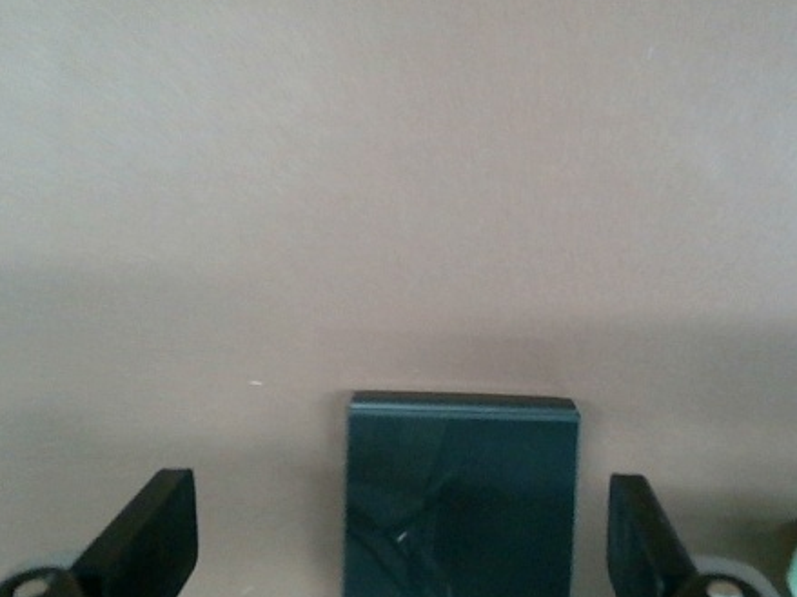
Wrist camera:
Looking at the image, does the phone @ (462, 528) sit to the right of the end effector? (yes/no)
yes
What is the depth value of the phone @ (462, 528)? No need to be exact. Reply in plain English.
It's 22 centimetres away.
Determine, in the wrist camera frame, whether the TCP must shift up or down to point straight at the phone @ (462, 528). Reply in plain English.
I'd say down.
